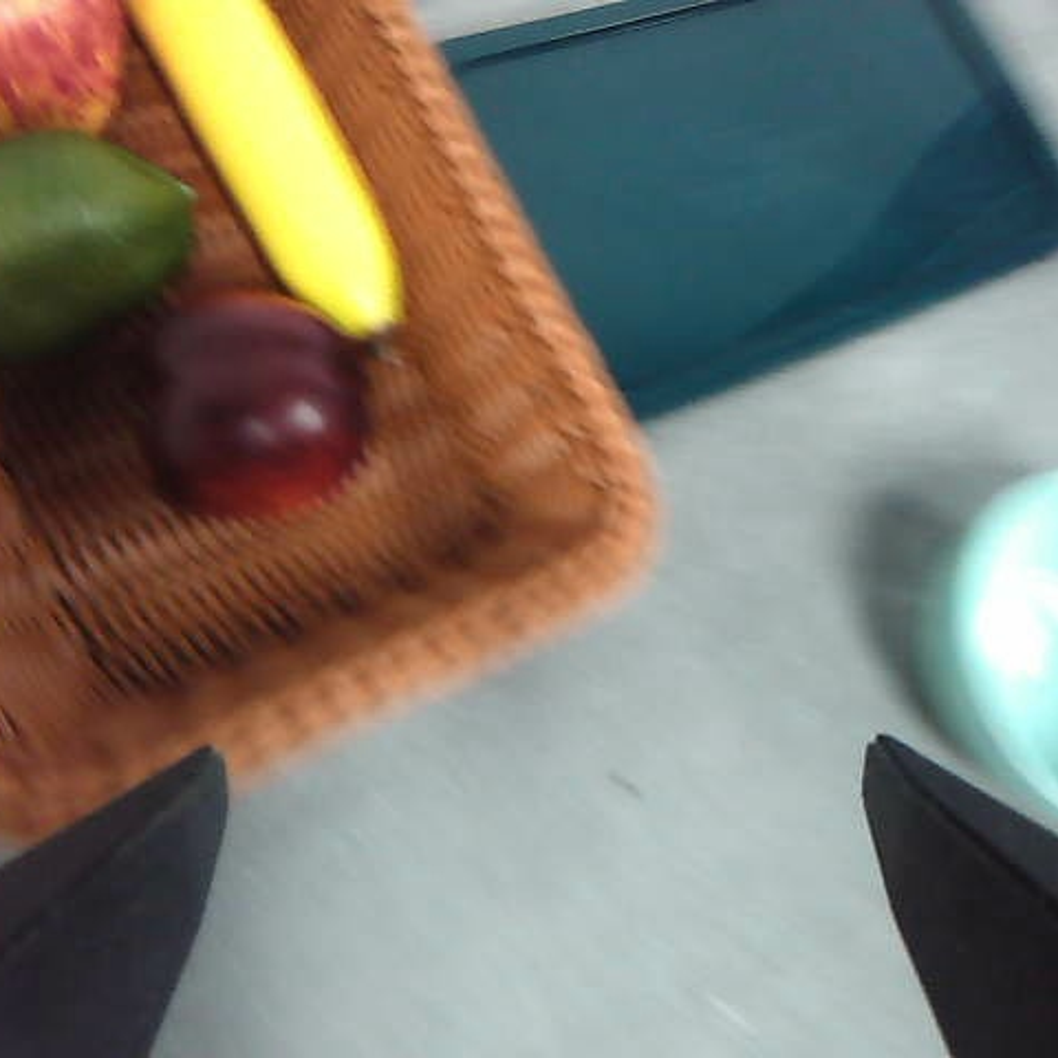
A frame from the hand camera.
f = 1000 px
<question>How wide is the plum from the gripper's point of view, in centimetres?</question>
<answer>6</answer>
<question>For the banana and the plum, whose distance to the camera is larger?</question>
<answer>banana</answer>
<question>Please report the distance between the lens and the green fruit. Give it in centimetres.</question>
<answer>27</answer>
